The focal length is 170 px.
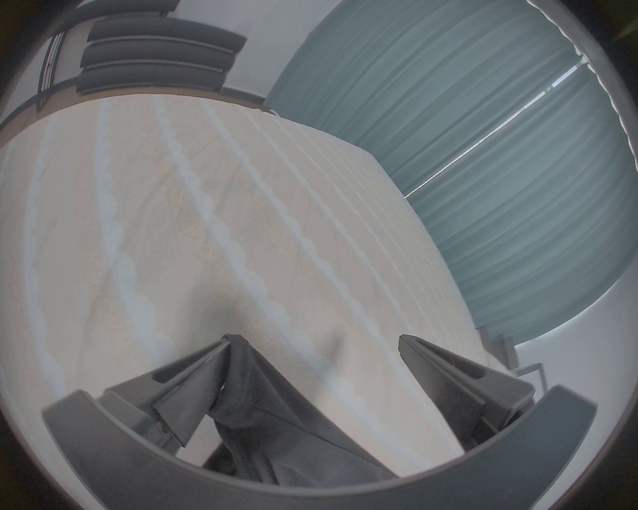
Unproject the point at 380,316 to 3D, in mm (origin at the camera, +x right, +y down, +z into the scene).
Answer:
(80, 78, 206)

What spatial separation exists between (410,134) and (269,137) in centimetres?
120.6

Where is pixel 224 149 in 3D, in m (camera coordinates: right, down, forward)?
(-0.113, -0.129, 0.174)

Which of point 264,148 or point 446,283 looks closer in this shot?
point 264,148

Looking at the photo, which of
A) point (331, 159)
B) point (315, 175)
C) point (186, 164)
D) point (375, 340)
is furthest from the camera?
point (331, 159)

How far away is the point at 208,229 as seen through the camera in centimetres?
12.2

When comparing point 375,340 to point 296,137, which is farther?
point 296,137

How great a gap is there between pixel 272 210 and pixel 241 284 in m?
0.090

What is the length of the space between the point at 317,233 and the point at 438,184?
119.3cm

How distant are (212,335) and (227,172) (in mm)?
157

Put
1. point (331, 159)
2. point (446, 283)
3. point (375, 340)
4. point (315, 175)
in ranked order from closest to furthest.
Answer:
point (375, 340) < point (315, 175) < point (331, 159) < point (446, 283)

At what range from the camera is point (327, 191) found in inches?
10.95

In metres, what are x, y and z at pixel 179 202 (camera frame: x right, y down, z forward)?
(-0.113, -0.043, 0.114)

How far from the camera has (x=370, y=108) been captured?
3.410 feet

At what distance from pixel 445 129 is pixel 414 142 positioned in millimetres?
239

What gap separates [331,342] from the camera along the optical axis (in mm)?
143

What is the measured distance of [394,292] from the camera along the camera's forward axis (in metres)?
0.258

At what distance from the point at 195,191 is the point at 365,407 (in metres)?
0.252

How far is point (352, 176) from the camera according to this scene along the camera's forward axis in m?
0.413

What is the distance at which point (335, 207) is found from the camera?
0.268m

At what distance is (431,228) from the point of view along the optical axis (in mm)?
1095

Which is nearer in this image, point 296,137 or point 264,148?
point 264,148

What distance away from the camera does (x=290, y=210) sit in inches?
7.66
